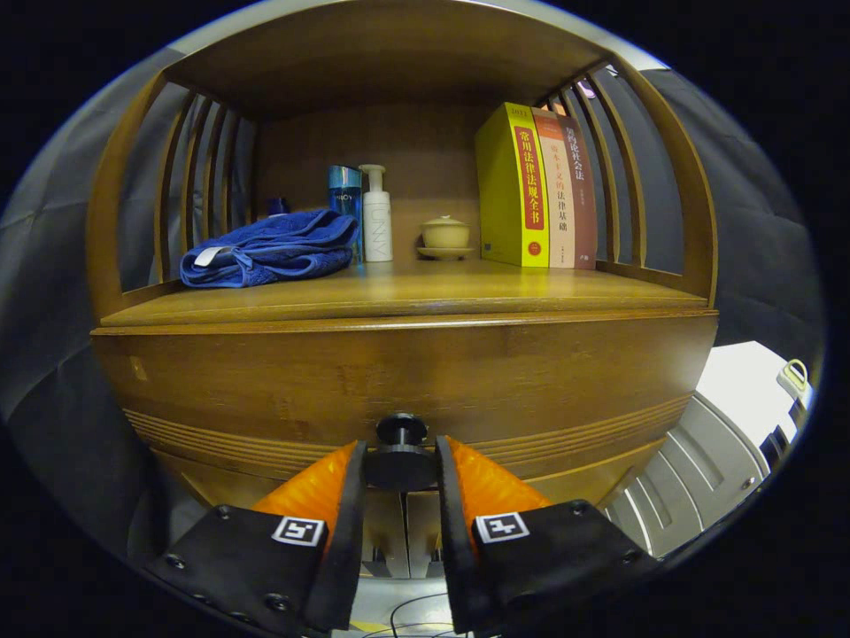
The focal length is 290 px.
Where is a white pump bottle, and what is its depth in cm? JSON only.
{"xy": [376, 198], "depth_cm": 42.7}
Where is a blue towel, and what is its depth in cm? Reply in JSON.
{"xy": [293, 246], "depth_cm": 24.4}
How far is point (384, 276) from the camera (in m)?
0.264
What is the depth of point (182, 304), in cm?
19.2
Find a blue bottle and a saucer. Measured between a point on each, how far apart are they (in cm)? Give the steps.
Blue bottle: pixel (344, 178), depth: about 39.4 cm
Saucer: pixel (443, 253), depth: about 42.4 cm
Difference in the image plane: about 20.8 cm
Depth difference = 42.4 - 39.4 = 3.0 cm
Distance = sqrt(difference in the image plane^2 + depth difference^2) = sqrt(20.8^2 + 3.0^2) = 21.0 cm
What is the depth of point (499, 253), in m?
0.404
